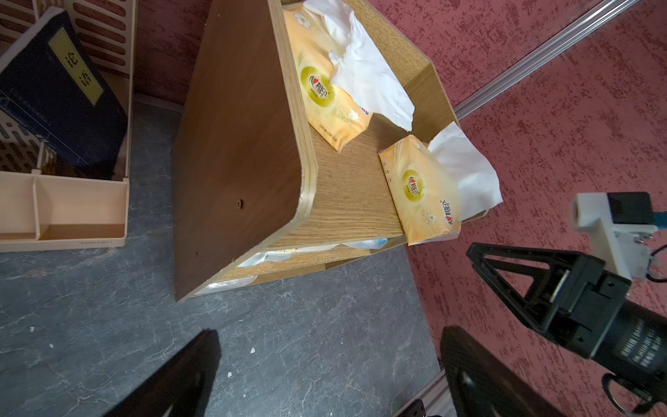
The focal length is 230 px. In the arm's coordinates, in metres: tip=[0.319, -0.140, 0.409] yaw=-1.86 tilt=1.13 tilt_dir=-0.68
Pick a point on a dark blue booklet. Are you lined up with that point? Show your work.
Dark blue booklet: at (61, 94)
Going straight down, the gripper lands at: (173, 347)
Error right in the picture ≈ -0.215 m
Error up in the picture ≈ 0.256 m
Picture right, in the arm's axes = (cos(yaw), sin(yaw)) = (cos(-1.86), sin(-1.86)) = (-0.285, -0.958)
Picture up, in the arm's axes = (-sin(yaw), cos(yaw)) = (0.958, -0.285)
Move = error right · picture right + error up · picture up = -0.215 · (-0.285, -0.958) + 0.256 · (0.958, -0.285) = (0.307, 0.133) m
New position = tip + move = (0.319, -0.140) + (0.307, 0.133) = (0.626, -0.007) m
Distance to move = √(0.307² + 0.133²) = 0.335 m
Lined up (within 0.02 m)? 0.335 ≥ 0.02, so no
